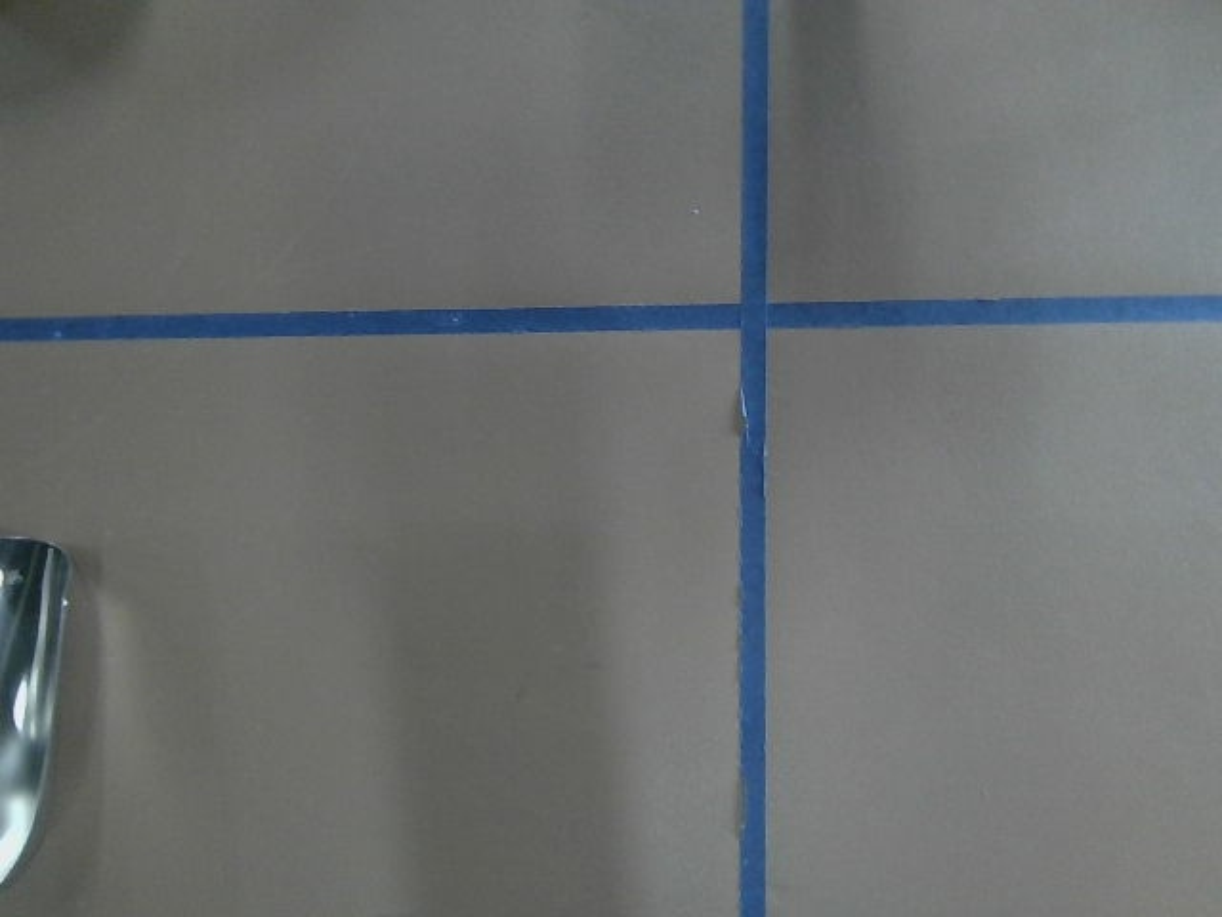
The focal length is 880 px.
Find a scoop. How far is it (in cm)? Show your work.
Position in the image: (21, 705)
Opposite edges: (35, 539), (35, 841)
Size in the image = 841 - 539 = 302 px
True size ~ 12.3 cm
Distance = focal length * true size / size in the image = 880 * 12.3 / 302 = 35.8 cm
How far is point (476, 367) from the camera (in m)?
0.35
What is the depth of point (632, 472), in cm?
35.0
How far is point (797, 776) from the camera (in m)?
0.35
